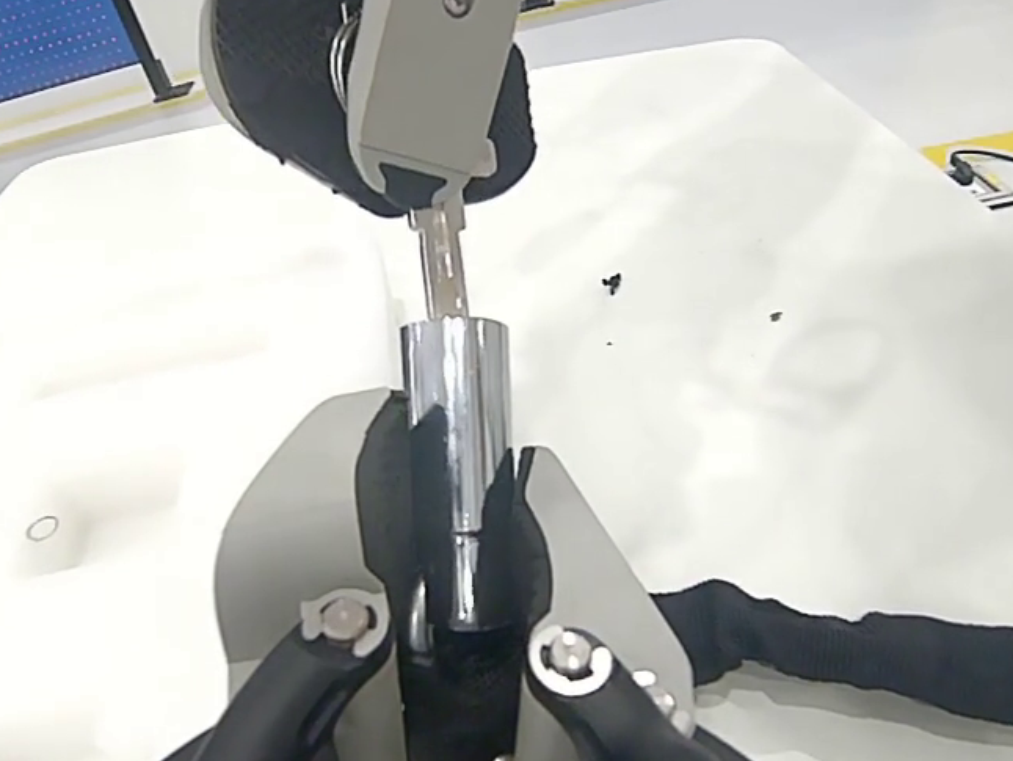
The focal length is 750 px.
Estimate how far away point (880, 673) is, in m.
0.18
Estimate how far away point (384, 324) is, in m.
0.28
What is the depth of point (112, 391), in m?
0.28
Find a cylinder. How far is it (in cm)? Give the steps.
Pixel: (453, 361)
Endpoints: (453, 316), (469, 631)
Apparent size = √((469 − 453)² + (631 − 316)²) = 315 px
True size ≈ 5.0 cm
Distance = focal length × true size ÷ apparent size = 750 × 5.0 ÷ 315 = 11.9 cm
